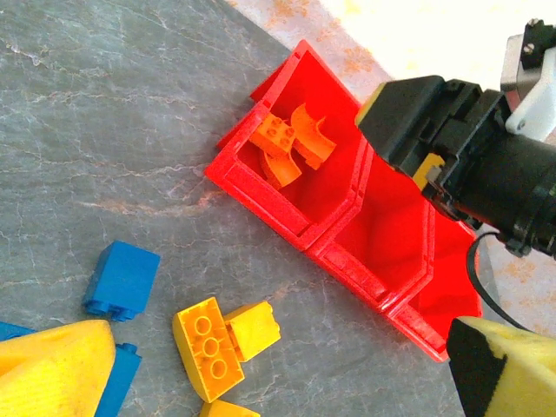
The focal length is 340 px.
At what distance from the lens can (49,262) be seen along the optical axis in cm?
21.6

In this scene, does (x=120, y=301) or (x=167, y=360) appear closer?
(x=120, y=301)

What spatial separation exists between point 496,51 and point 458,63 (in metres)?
0.05

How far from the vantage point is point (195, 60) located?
1.175 feet

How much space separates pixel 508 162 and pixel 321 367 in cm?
24.2

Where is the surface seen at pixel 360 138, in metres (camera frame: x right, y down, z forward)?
(0.093, -0.076, 0.368)

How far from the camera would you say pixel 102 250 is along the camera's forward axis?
0.24m

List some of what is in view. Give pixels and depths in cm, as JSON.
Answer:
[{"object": "blue brick", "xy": [122, 280], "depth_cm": 21.1}]

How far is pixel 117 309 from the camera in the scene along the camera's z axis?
8.44 inches

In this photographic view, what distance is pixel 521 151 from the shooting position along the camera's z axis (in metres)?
0.19

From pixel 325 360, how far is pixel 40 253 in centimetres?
26.1

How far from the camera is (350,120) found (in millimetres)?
396

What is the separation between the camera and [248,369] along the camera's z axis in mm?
279

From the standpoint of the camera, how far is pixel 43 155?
0.23 metres

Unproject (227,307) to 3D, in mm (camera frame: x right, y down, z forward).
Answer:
(-39, 82, 286)

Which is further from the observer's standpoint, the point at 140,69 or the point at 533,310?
the point at 533,310

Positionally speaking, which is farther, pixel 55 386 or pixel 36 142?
pixel 36 142

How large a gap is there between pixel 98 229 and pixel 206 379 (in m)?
0.13
